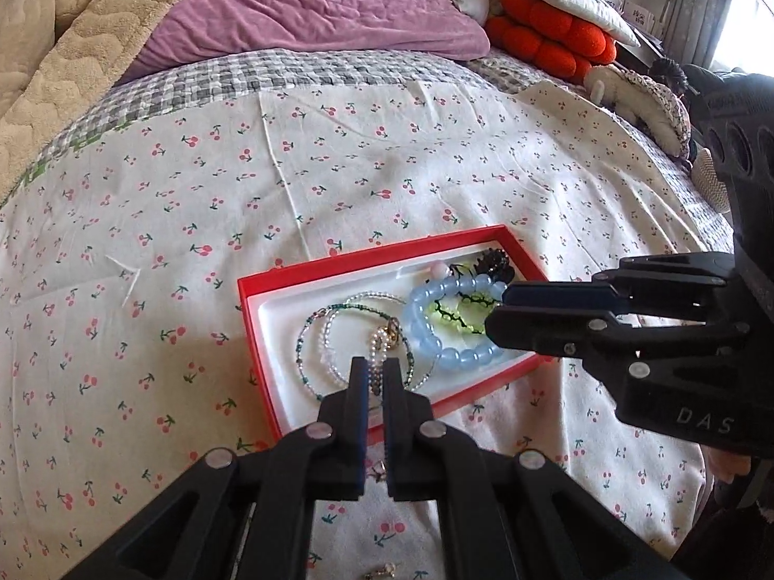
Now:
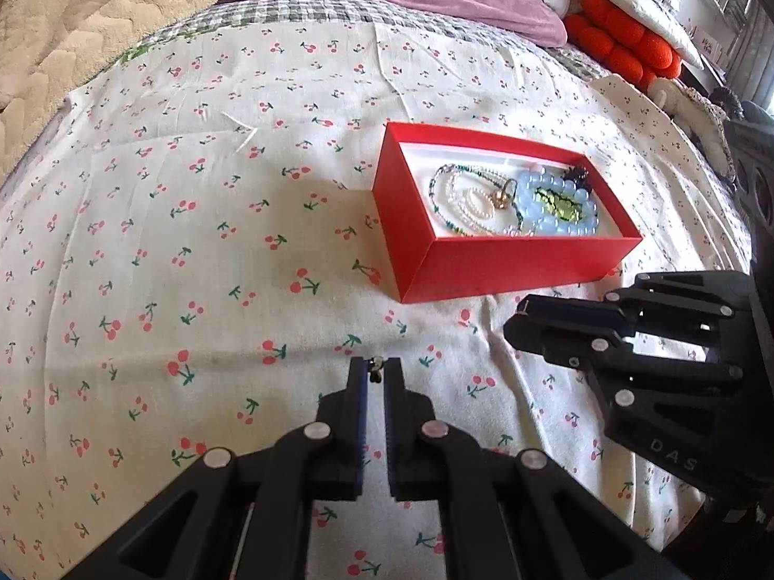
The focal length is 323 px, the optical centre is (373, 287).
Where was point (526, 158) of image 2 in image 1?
[425, 258]
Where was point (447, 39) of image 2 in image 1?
[345, 89]
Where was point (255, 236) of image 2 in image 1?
[148, 417]
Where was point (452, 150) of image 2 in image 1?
[328, 283]
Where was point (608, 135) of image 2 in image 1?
[543, 155]
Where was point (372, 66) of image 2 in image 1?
[260, 147]
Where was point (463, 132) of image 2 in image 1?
[337, 260]
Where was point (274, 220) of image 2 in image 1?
[161, 398]
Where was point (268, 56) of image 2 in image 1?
[150, 161]
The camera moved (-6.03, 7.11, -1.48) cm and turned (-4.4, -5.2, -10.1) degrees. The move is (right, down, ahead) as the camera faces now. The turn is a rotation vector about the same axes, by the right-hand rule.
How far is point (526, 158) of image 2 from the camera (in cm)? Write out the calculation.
Same point in image 1: (425, 258)
Lens distortion: too large to triangulate
Estimated depth ≈ 20.9 cm
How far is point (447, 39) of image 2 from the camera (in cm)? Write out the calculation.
Same point in image 1: (345, 89)
Lens distortion: too large to triangulate
Estimated depth ≈ 33.3 cm
